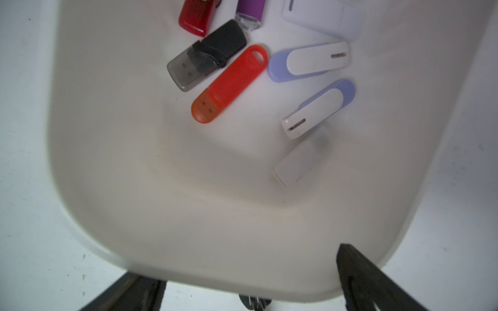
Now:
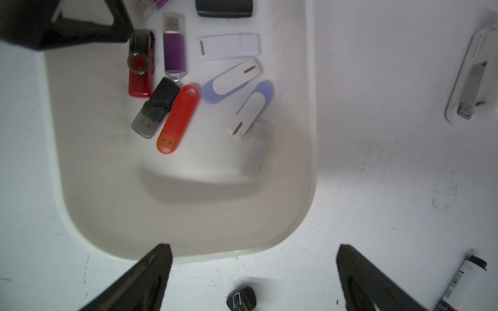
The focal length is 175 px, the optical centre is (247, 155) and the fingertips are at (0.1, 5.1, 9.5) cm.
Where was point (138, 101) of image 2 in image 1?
[187, 36]
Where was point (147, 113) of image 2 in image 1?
[193, 57]
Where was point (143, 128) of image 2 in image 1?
[182, 75]
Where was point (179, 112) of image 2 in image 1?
[235, 75]
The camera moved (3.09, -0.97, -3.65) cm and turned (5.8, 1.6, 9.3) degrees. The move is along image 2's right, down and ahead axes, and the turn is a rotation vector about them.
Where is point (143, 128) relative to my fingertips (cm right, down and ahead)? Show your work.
Same point in image 1: (182, 75)
Lens distortion: small, but non-square pixels can throw off triangulation
Depth by eye ≈ 16.3 cm
Right of the camera ≈ -9.7 cm
Down from the camera ≈ -2.3 cm
From the fingertips = (right, down, depth) − fingertips = (-9.7, -2.3, 16.3) − (0.1, 5.1, 9.5) = (-9.8, -7.4, 6.8) cm
Would closing now pinch that exact spot? no
